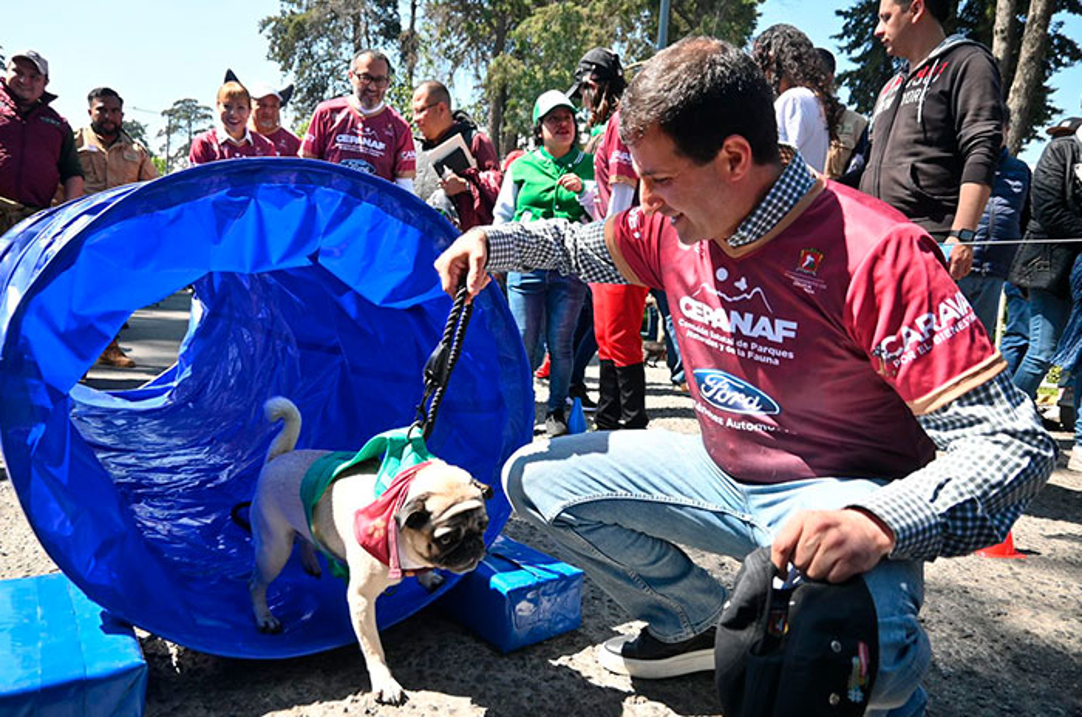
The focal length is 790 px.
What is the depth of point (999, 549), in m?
3.480
